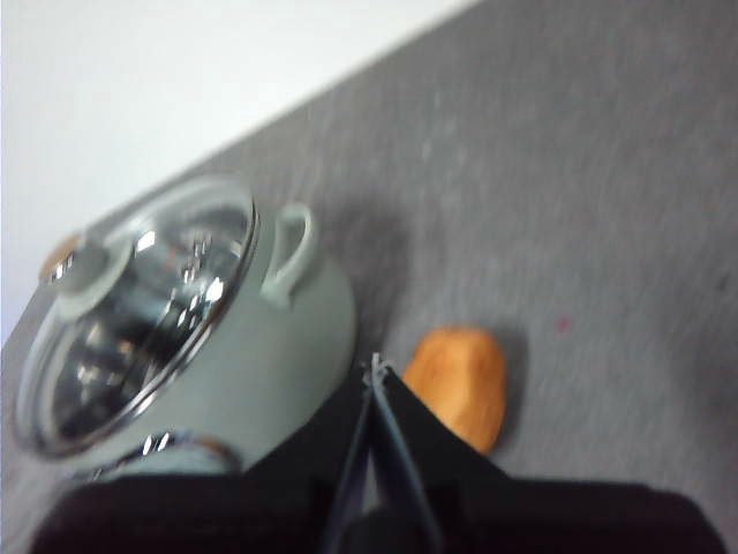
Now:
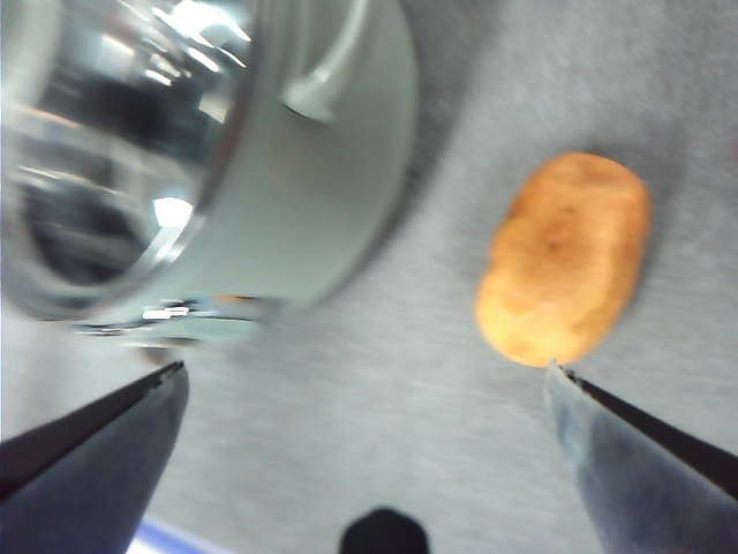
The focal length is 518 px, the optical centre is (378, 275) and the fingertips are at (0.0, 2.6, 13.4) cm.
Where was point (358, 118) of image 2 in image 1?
[310, 319]
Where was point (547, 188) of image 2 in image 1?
[428, 343]
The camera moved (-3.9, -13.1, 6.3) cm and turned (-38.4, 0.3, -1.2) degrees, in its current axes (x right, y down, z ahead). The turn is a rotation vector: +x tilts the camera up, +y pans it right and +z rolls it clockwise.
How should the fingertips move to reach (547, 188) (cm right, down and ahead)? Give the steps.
Match in image 1: (428, 343)
Lens distortion: small
Corrected for the turn = (428, 343) rotated by (38.4, -0.3, 1.2) degrees = (435, -34)
Shift in y = -34 - 188 = -222 px
Pixels from centre = -34 - 275 = -309 px
Depth = (focal length × move down - pixels from centre × move ahead) / shift = (518 × (-13.1) - (-309) × 6.3) / (-222) = (-6785.8 - (-1946.7)) / (-222) = -4839.1 / (-222) = 21.8 cm
Right of the camera = (x - centre x) × depth / focal length = (547 - 378) × 21.8 / 518 = 7.1 cm
Down from the camera = (y - centre y) × depth / focal length = (188 - 275) × 21.8 / 518 = -3.7 cm
From the fingertips = (right, down, depth) - fingertips = (7.1, -3.7, 21.8) - (0.0, 2.6, 13.4) = (7.1, -6.3, 8.4) cm
Would closing now pinch that exact spot? no
